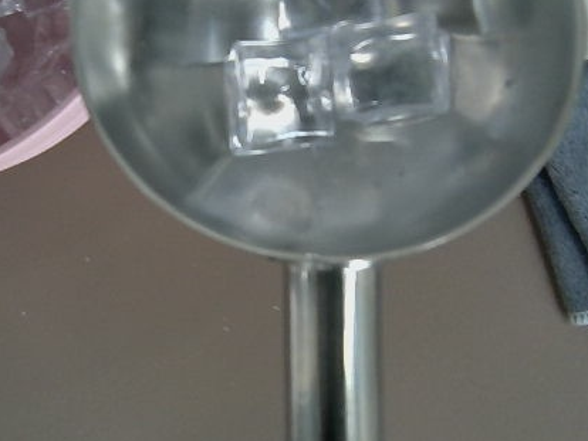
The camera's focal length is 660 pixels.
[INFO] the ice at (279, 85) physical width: 23 millimetres
